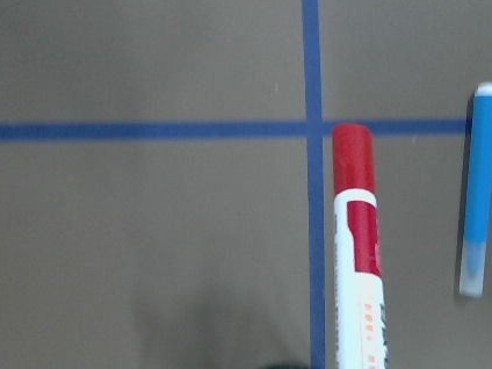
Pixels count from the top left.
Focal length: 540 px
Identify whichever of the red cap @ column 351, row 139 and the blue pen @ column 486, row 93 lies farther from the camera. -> the blue pen
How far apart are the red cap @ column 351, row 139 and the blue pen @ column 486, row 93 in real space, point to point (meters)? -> 0.19 m
